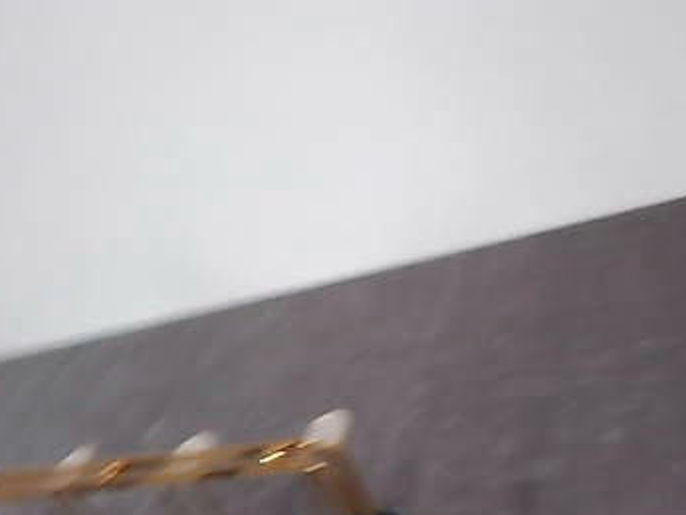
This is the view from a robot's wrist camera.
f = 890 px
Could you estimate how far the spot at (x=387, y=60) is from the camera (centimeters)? 71.5 cm.
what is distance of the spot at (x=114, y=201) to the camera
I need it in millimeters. 838 mm.
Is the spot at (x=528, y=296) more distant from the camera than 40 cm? Yes.
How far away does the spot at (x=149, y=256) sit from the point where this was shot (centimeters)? 85.5 cm.
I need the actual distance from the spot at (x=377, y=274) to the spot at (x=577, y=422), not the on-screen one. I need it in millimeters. 288 mm.
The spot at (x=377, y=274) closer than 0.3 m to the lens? No.
